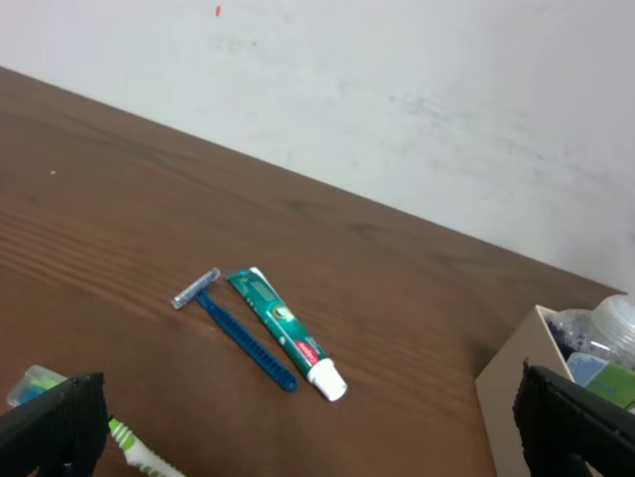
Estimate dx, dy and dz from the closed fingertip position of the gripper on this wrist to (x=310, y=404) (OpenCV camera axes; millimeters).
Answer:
(-1, 82, 204)

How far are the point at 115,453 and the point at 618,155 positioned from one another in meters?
0.648

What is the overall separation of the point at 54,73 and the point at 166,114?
0.164 metres

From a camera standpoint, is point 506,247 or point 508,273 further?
point 506,247

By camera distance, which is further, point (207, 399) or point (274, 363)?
point (274, 363)

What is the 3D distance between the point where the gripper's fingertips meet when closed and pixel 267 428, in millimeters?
200

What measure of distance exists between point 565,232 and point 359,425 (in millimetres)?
488

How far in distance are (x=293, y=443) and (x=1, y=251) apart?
0.260m

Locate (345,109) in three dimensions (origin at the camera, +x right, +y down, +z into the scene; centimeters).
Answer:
(3.7, -17.2, 57.3)

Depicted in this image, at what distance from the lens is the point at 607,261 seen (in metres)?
0.647

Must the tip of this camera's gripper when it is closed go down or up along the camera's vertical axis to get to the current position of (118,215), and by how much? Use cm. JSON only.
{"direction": "up", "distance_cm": 5.6}

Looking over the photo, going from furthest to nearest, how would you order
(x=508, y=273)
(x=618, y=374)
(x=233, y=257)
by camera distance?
(x=508, y=273), (x=233, y=257), (x=618, y=374)

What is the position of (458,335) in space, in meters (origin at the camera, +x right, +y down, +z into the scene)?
(0.139, 0.096, 0.428)

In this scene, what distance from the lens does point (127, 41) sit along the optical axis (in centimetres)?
55.7

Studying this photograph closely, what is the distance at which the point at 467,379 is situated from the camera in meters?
0.378

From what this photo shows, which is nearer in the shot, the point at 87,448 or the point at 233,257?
the point at 87,448

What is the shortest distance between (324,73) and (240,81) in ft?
0.372

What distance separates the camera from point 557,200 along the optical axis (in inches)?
23.93

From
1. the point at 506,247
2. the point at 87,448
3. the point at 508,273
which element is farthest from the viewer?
the point at 506,247

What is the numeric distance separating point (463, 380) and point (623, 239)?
42.0 cm

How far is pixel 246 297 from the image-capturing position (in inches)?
13.98

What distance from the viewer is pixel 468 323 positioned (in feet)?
1.486

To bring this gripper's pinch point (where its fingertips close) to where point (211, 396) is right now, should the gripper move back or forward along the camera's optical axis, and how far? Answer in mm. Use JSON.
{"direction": "forward", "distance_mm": 182}

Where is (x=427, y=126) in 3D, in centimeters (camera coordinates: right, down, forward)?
(14.6, -14.8, 57.4)

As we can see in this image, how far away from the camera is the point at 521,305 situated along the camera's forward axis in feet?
1.723

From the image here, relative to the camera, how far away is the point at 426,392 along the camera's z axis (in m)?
0.349

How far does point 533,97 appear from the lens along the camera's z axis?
54.4cm
